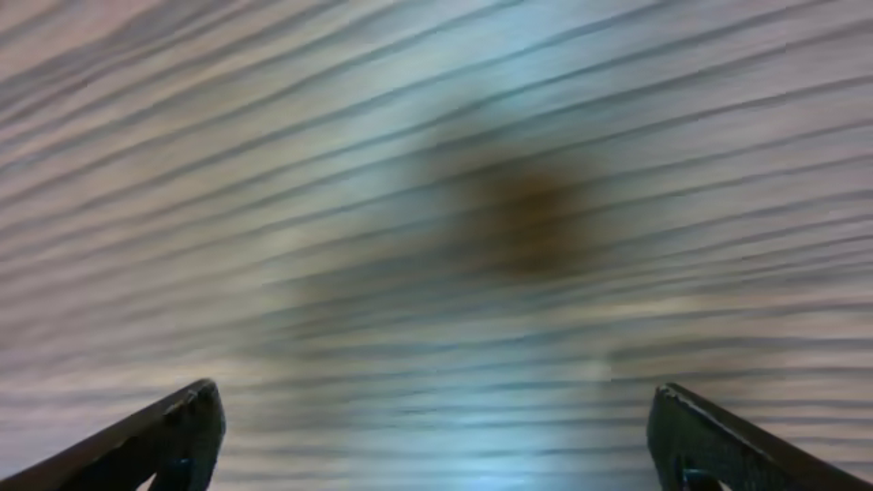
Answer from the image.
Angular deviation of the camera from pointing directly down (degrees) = 13
